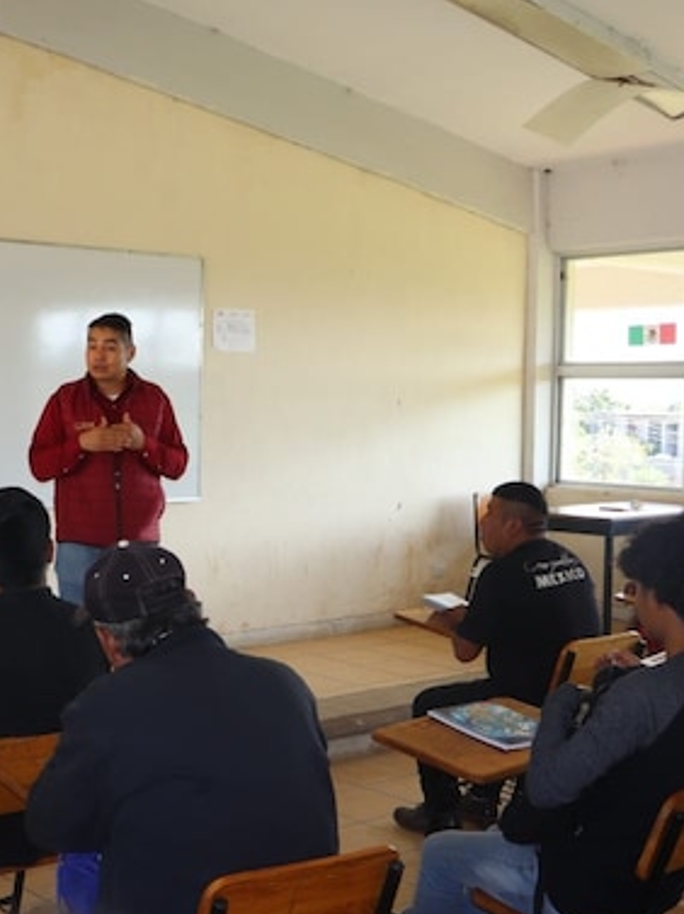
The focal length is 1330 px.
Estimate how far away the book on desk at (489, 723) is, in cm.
317.8
